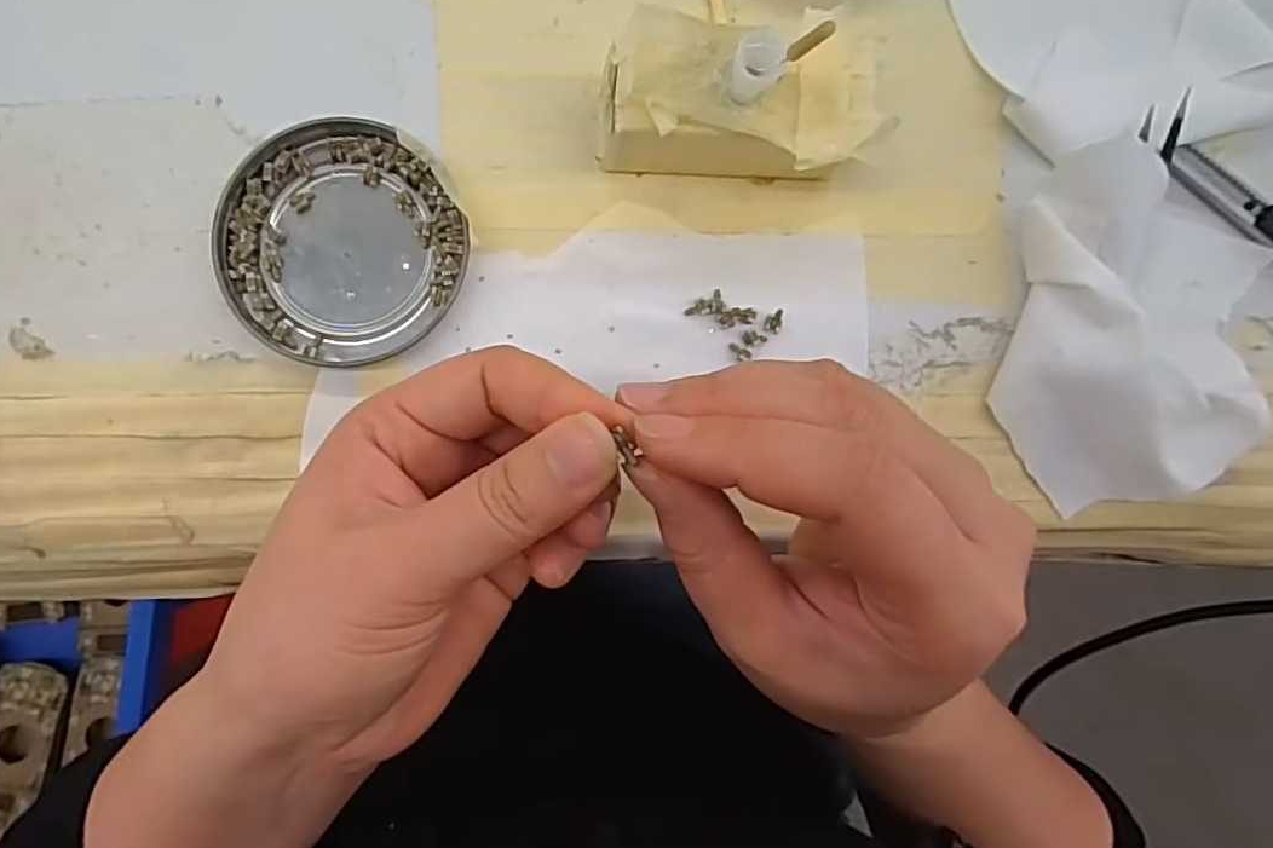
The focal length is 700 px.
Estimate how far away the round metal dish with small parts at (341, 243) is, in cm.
23.1
